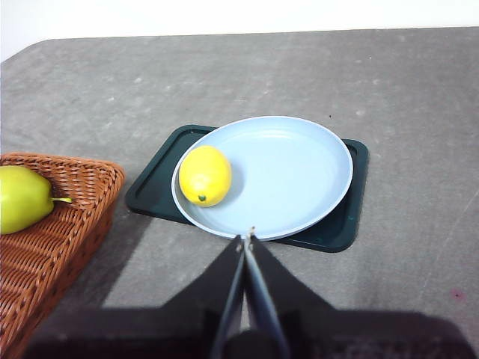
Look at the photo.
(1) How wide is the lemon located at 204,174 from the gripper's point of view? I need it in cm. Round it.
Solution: I'd put it at 6 cm.
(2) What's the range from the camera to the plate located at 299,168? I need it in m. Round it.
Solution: It's 0.39 m away.
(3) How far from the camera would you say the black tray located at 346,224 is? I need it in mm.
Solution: Estimated at 331 mm.
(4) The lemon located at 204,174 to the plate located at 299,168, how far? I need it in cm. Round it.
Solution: Roughly 12 cm.
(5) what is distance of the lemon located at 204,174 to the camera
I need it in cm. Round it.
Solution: The depth is 34 cm.
